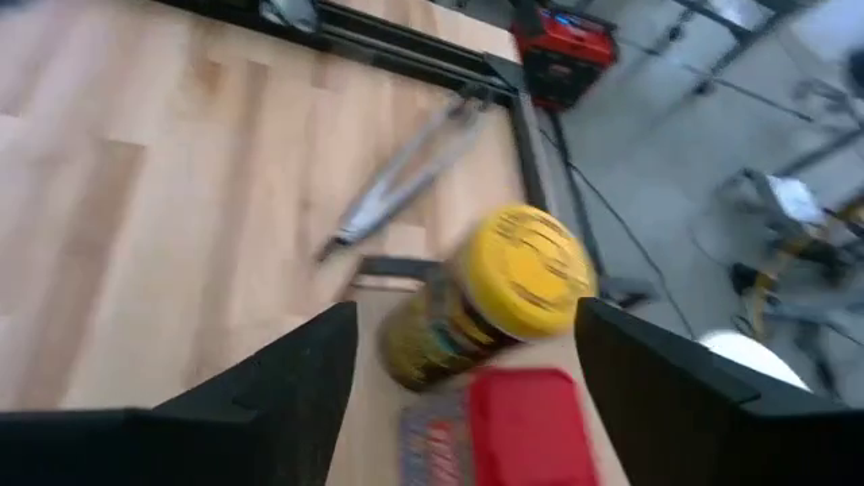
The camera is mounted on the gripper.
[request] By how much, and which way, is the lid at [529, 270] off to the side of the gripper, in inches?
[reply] Right: 0.9 inches
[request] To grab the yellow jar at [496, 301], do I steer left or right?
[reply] Right
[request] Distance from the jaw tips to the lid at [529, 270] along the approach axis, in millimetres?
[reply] 39 millimetres
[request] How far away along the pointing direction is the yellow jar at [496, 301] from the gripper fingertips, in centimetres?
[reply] 3.1 centimetres
